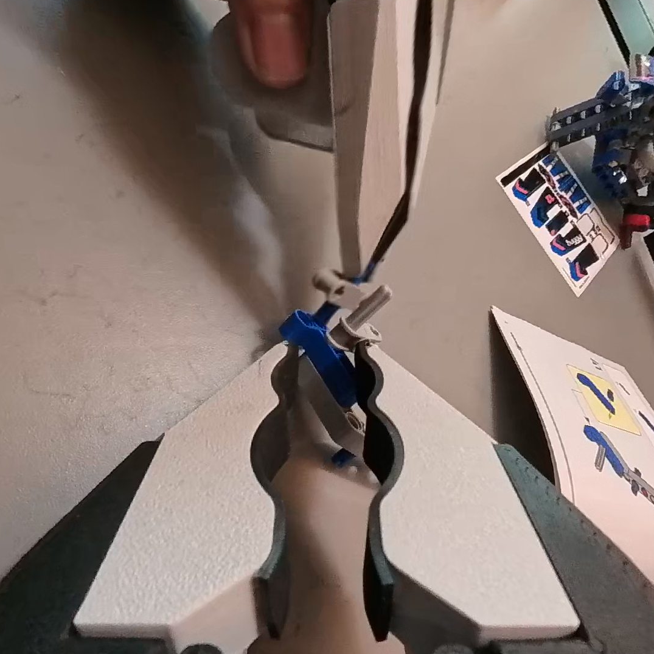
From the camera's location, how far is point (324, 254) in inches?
7.44

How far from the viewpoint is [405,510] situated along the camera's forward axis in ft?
0.250

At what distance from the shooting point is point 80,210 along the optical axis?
0.481 ft

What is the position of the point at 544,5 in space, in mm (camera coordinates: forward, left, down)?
(407, -164, -237)

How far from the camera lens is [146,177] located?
0.162 meters

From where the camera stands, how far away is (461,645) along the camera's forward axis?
5.5cm

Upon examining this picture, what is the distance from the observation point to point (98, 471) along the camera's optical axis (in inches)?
4.70

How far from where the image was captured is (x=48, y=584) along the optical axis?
0.063 metres

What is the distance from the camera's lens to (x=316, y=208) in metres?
0.196

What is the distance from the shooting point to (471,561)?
0.220 feet
